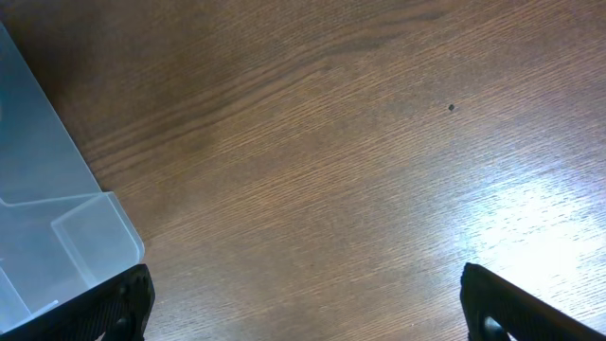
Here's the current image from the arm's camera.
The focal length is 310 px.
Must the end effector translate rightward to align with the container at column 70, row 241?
no
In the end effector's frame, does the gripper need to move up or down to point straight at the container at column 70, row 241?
down
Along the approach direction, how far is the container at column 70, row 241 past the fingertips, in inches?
6.8 in
